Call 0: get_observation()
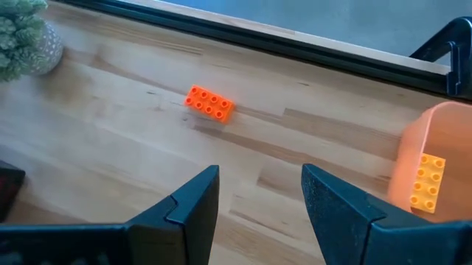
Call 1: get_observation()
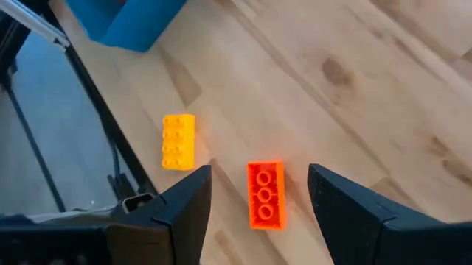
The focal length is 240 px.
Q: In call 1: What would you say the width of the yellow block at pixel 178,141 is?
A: Just about 4 cm.
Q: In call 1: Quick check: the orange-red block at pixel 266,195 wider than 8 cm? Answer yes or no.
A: no
